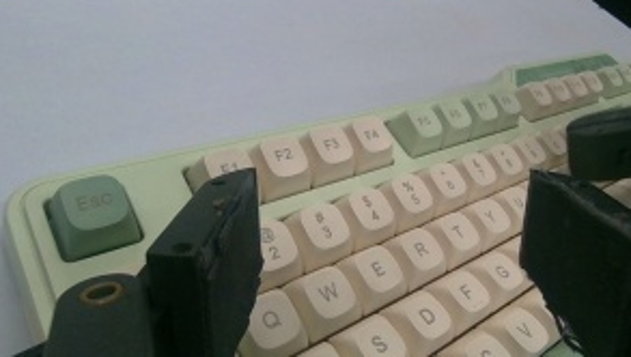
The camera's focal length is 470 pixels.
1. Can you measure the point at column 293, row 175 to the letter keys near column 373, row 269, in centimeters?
3.9
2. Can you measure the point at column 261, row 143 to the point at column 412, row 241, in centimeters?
5.8
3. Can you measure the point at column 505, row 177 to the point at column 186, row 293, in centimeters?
15.1
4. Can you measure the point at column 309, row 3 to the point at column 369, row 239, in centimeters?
20.9
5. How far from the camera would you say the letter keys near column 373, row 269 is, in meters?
0.138
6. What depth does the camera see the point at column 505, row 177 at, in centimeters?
18.6
